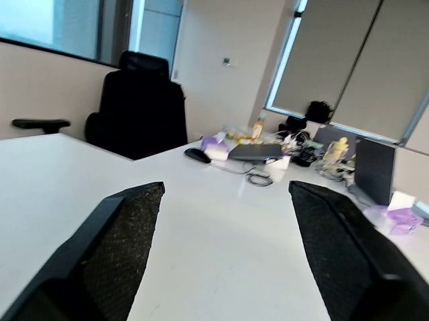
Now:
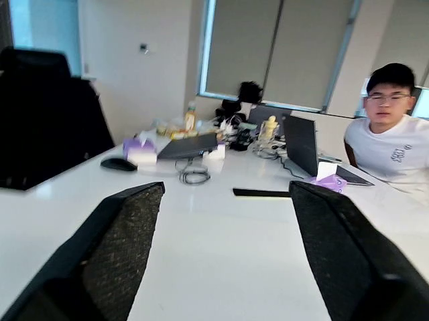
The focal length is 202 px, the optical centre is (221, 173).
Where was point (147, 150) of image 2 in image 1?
[221, 148]
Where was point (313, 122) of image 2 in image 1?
[394, 149]
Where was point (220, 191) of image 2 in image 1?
[282, 197]
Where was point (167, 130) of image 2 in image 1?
[236, 135]
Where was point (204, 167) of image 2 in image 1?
[266, 173]
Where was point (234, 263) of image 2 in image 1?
[294, 256]
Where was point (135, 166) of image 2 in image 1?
[210, 160]
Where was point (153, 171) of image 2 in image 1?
[223, 167]
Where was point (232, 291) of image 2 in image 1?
[292, 277]
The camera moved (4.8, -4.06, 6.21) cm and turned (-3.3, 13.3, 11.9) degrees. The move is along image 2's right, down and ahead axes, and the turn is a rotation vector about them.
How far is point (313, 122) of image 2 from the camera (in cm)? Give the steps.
In image 1: (394, 149)
Lens distortion: small
Corrected for the turn = (394, 149) rotated by (3.3, -13.3, -11.9) degrees = (319, 115)
Shift in y = 115 - 122 = -7 px, too small to triangulate
Estimated depth ≈ 70.8 cm
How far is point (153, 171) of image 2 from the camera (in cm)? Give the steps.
In image 1: (223, 167)
Lens distortion: small
Corrected for the turn = (223, 167) rotated by (3.3, -13.3, -11.9) degrees = (173, 160)
Shift in x = 173 - 153 = 20 px
Pixels from centre = 173 - 221 = -48 px
Depth = (focal length * move right - pixels from centre * move ahead) / shift = (202 * 4.8 - (-48) * 6.21) / 20 = (969.6 - (-298.08)) / 20 = 1267.68 / 20 = 63.4 cm
